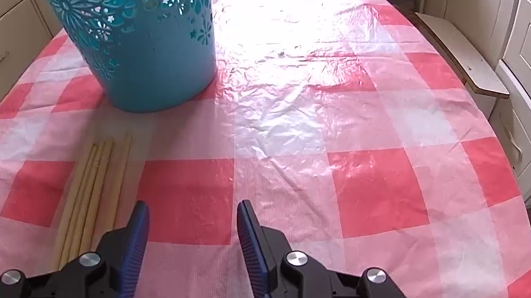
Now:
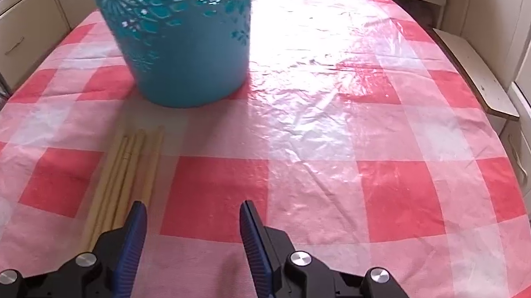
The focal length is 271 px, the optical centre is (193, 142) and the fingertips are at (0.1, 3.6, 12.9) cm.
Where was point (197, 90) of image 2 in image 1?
[162, 94]
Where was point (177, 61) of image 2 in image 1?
[137, 67]
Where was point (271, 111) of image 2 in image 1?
[238, 108]
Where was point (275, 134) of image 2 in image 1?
[241, 131]
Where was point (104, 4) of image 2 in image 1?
[62, 17]
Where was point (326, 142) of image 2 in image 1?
[294, 136]
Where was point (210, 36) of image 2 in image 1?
[167, 38]
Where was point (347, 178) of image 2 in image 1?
[317, 172]
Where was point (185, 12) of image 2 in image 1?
[138, 18]
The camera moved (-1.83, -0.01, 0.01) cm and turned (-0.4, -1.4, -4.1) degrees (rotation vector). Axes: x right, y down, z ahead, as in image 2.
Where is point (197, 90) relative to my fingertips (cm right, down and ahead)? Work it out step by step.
In image 1: (162, 94)
Lens distortion: small
Without the rotation = (162, 94) rotated by (0.4, 1.4, 4.1) degrees = (172, 90)
Disparity in x = 172 - 197 = -25 px
Pixels from centre = 172 - 193 = -21 px
Depth = (focal length · move right - pixels from centre · move ahead) / disparity = (271 · (-1.83) - (-21) · 0.01) / (-25) = (-495.93 - (-0.21)) / (-25) = -495.72 / (-25) = 19.8 cm
Right of the camera = (x - centre x) · depth / focal length = (197 - 193) · 19.8 / 271 = 0.3 cm
Down from the camera = (y - centre y) · depth / focal length = (90 - 142) · 19.8 / 271 = -3.8 cm
From the fingertips = (right, down, depth) - fingertips = (0.3, -3.8, 19.8) - (0.1, 3.6, 12.9) = (0.2, -7.4, 6.9) cm
Would the fingertips close on that exact spot? no
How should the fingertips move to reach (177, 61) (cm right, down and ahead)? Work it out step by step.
In image 1: (137, 67)
Lens distortion: small
Without the rotation = (137, 67) rotated by (0.4, 1.4, 4.1) degrees = (149, 62)
Disparity in x = 149 - 177 = -28 px
Pixels from centre = 149 - 193 = -44 px
Depth = (focal length · move right - pixels from centre · move ahead) / disparity = (271 · (-1.83) - (-44) · 0.01) / (-28) = (-495.93 - (-0.44)) / (-28) = -495.49 / (-28) = 17.7 cm
Right of the camera ≈ -1.1 cm
Down from the camera ≈ -5.5 cm
From the fingertips = (right, down, depth) - fingertips = (-1.1, -5.5, 17.7) - (0.1, 3.6, 12.9) = (-1.2, -9.1, 4.8) cm
Would the fingertips close on that exact spot? no
